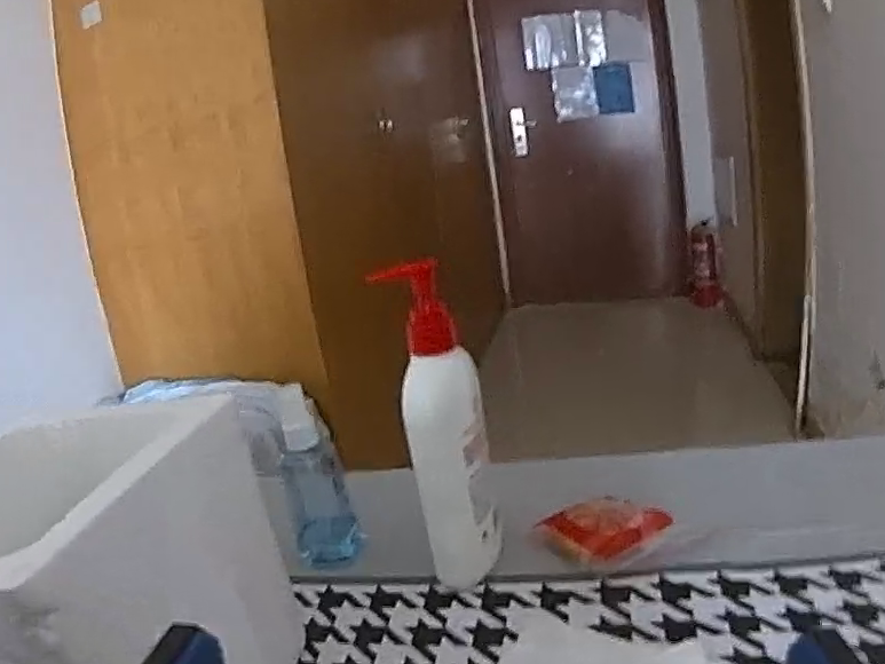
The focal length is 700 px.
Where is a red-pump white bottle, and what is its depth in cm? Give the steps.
Pixel: (441, 395)
Edge pixels: (406, 432), (484, 415)
Size in the image = √((484 − 406)² + (432 − 415)²) = 80 px
Physical size ≈ 4.7 cm
Depth = focal length × physical size / size in the image = 700 × 4.7 / 80 = 41.1 cm
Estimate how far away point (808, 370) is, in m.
2.08
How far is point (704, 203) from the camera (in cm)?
357.9
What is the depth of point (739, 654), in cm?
34.6
